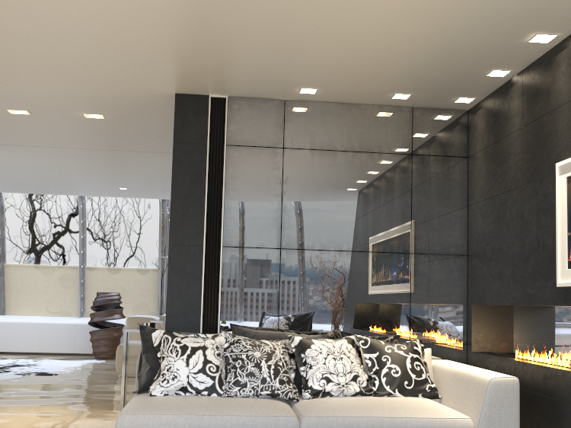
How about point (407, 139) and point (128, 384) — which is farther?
point (407, 139)

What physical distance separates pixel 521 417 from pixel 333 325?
5.51 ft

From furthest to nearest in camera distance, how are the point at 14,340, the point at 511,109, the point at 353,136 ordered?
the point at 14,340 > the point at 353,136 > the point at 511,109

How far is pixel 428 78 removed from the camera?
5.33m

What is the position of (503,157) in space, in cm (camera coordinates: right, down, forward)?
(170, -44, 532)

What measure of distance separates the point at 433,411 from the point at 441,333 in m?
1.46

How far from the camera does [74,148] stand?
8.13 metres

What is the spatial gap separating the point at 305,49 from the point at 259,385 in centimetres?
239

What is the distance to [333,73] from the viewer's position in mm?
5260

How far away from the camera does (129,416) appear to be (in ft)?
13.6

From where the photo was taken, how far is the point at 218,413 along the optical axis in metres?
4.24

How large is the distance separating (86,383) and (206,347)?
4569mm

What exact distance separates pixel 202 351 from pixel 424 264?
2.18 m

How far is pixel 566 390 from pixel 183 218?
322cm

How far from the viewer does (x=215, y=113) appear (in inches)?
231

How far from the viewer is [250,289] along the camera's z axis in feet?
18.7

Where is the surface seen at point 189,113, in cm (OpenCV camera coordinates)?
(-82, -86, 585)

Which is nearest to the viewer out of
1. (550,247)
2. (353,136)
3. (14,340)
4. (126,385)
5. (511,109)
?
(550,247)

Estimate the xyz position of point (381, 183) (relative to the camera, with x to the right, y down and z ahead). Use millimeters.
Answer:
(837, -262, 5952)

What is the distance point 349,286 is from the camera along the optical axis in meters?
5.80

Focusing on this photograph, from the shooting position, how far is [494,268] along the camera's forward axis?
5377 millimetres

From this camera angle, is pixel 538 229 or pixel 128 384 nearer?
pixel 538 229

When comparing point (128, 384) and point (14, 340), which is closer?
point (128, 384)
